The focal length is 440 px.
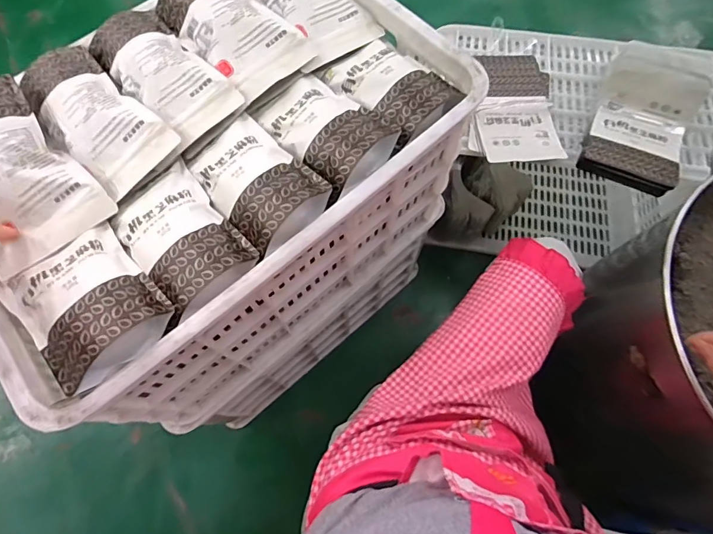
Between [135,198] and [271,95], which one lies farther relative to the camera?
[271,95]

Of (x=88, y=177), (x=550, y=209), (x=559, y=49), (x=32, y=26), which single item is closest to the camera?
(x=88, y=177)

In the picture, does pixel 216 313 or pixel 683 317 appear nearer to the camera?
pixel 216 313

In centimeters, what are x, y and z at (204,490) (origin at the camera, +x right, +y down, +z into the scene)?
(-34.0, 49.2, 98.9)

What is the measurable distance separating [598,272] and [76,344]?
118.2cm

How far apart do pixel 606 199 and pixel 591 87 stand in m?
0.378

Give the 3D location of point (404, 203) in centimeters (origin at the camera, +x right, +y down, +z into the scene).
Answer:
(7.2, -9.9, 67.1)

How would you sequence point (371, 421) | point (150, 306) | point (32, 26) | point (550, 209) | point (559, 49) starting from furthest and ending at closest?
point (32, 26) → point (550, 209) → point (559, 49) → point (371, 421) → point (150, 306)

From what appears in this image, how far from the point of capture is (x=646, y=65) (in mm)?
747

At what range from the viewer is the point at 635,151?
72.8 cm

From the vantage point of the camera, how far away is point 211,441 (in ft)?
3.329

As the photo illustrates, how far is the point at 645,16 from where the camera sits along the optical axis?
4.557 feet

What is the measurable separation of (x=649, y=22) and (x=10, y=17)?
2282 mm

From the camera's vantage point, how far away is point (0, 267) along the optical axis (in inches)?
17.42

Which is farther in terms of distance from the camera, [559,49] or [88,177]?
[559,49]

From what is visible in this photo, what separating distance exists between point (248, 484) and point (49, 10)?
1.875 m

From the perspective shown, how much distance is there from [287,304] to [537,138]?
534 millimetres

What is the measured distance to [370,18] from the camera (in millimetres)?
585

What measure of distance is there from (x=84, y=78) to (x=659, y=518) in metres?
1.236

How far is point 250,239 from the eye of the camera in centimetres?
46.1

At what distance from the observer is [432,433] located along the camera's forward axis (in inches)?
20.27

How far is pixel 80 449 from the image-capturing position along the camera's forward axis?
978mm

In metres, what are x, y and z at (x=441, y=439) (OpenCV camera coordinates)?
(0.093, 0.191, 0.510)
